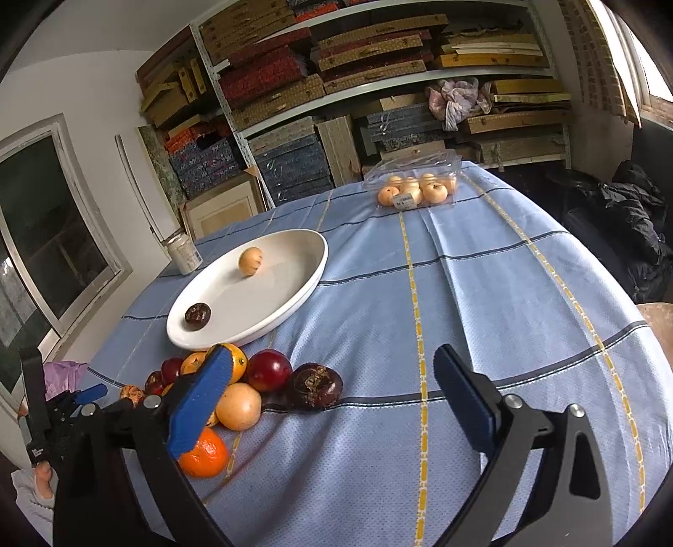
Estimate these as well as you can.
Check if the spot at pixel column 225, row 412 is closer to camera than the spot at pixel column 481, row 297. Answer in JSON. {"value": true}
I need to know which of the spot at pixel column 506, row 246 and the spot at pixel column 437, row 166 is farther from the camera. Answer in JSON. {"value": "spot at pixel column 437, row 166"}
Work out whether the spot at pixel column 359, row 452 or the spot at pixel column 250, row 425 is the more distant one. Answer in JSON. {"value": "spot at pixel column 250, row 425"}
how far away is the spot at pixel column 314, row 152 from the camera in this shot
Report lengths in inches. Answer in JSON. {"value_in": 50.6}
